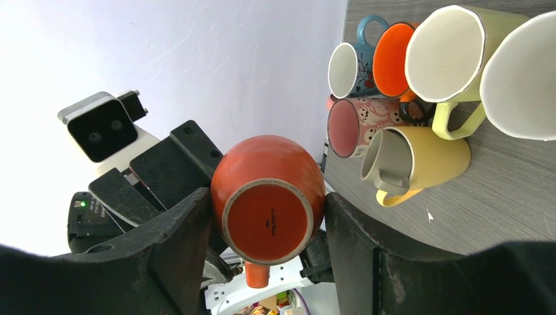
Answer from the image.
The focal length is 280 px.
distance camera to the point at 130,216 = 7 inches
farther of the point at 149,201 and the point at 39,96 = the point at 39,96
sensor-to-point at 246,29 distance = 24 inches
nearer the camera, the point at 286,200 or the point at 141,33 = the point at 286,200
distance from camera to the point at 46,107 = 22 inches
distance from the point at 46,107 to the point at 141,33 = 9 inches
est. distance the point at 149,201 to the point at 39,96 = 20 inches
